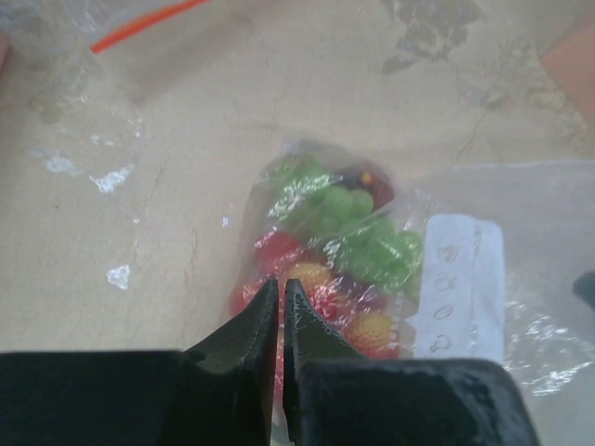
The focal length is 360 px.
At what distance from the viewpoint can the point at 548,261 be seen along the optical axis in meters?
0.326

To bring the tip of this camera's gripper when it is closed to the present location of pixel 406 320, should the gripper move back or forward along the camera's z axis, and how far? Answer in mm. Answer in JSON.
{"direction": "forward", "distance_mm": 35}

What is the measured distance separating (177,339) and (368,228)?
0.534 ft

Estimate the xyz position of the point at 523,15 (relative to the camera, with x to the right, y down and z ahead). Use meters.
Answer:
(0.208, -0.198, 0.335)

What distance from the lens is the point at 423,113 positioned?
0.310 metres

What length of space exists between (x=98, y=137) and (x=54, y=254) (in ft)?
0.293

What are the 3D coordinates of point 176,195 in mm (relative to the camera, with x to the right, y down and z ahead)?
(-94, -23, 270)

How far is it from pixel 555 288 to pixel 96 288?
1.262 ft

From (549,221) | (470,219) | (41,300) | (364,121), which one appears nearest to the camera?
(470,219)

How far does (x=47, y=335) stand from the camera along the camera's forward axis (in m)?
0.250

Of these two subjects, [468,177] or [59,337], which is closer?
[59,337]

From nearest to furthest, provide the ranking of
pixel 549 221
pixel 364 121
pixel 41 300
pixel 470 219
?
pixel 470 219 → pixel 41 300 → pixel 364 121 → pixel 549 221

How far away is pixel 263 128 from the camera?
0.285 metres

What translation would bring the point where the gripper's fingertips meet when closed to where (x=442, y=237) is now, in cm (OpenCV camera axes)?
(8.5, -1.9, 4.8)

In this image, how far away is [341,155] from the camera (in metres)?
0.295

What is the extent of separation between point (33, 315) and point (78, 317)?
0.097 feet

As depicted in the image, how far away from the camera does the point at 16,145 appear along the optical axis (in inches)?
9.93

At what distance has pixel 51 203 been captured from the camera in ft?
0.835

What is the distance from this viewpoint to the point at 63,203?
256 mm

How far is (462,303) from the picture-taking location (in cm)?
17.9

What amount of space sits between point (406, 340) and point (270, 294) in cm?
8.8

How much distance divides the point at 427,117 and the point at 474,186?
73 millimetres

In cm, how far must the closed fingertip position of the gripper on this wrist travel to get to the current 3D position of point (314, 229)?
8.7

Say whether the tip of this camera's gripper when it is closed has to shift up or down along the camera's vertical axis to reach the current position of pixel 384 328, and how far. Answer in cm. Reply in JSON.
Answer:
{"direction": "down", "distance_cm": 2.8}

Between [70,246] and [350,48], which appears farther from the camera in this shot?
[350,48]

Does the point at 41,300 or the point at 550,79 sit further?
the point at 550,79

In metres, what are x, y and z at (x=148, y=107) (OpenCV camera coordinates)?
(-0.116, -0.089, 0.270)
